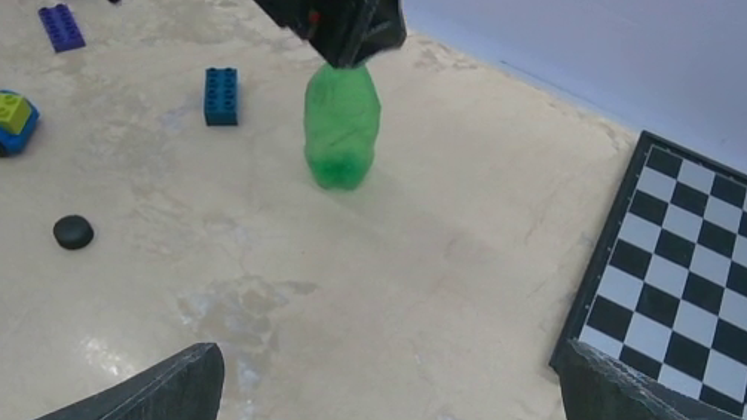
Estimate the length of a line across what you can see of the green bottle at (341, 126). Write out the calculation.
Real size: about 6.5 cm
Endpoints: (305, 126), (379, 126)
Apparent size = 379 - 305 = 74 px
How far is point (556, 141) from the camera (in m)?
0.633
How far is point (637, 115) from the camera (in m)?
0.668
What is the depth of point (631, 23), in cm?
60.8
